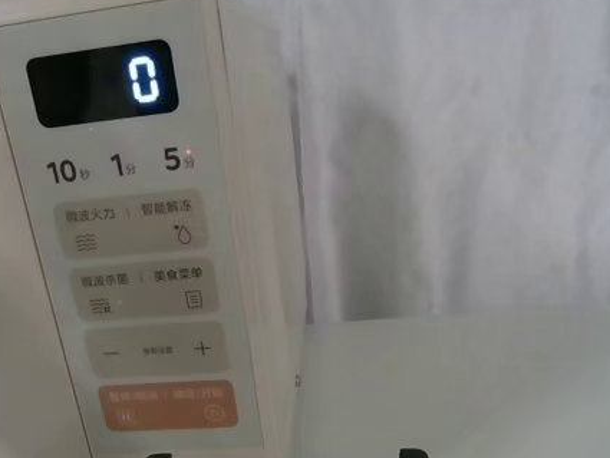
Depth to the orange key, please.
0.237 m

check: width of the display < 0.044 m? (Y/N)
Y

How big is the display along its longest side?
0.051 m

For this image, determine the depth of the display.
0.194 m

